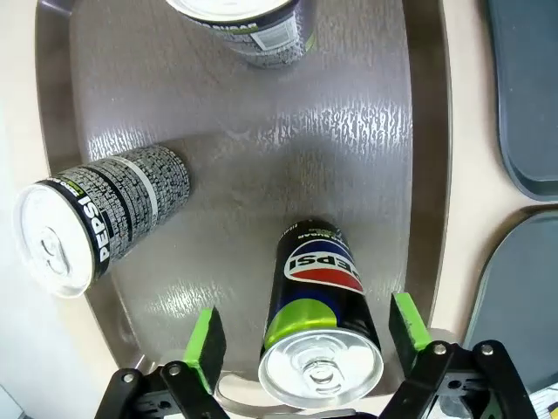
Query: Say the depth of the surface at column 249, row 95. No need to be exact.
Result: 8 in.
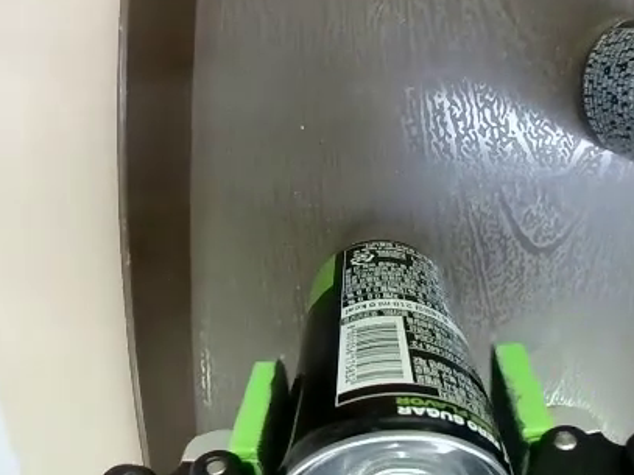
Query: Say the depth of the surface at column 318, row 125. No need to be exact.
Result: 8 in.
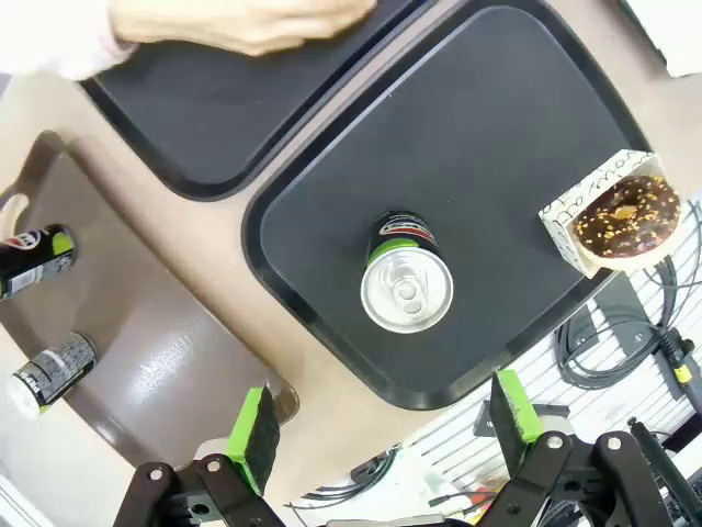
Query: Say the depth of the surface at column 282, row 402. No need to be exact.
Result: 15 in.
